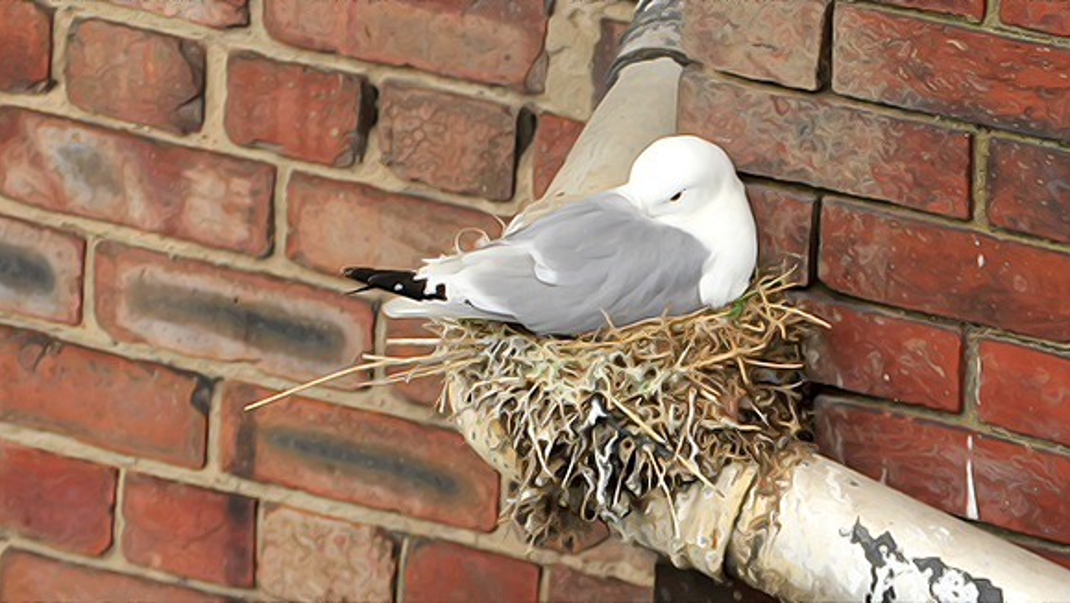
Q1. Say the depth of the spot at (621,378).
A1. 4.5 feet

Q2. How far does the camera sit from the seagull seen at (599,254)?
A2. 4.6 feet

Q3. how far away is the spot at (1059,246) from the camera in this shot
A3. 4.8 feet

Q4. Report the depth value at the spot at (411,448).
A4. 6.3 feet

Q5. For this image, is the spot at (679,322) less than 3 feet away from the camera? Return a boolean.
A5. False

